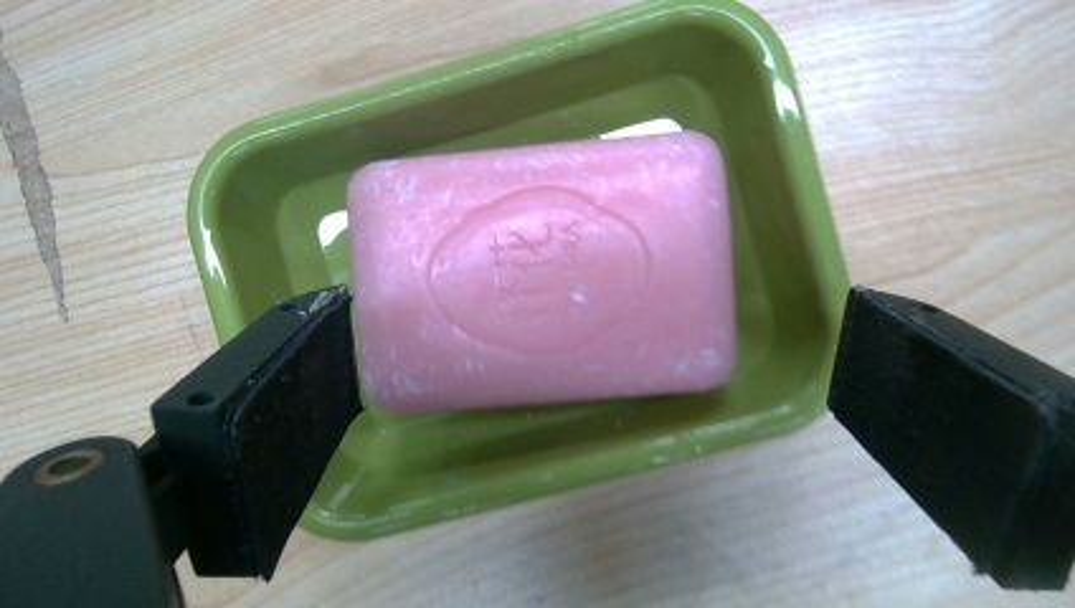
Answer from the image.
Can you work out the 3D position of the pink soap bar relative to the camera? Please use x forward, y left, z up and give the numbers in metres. (0.105, -0.001, 0.010)
